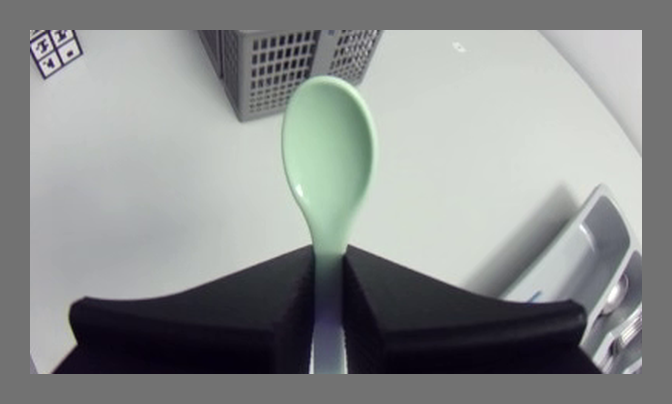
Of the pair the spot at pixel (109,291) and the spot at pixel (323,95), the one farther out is the spot at pixel (109,291).
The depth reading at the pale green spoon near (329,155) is 0.087 m.
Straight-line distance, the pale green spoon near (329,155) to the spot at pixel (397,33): 0.411 m.
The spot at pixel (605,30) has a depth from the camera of 0.441 m.
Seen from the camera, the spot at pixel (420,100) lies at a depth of 0.386 m.
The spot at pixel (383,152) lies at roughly 0.344 m from the camera.
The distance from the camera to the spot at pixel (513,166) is 0.379 m.
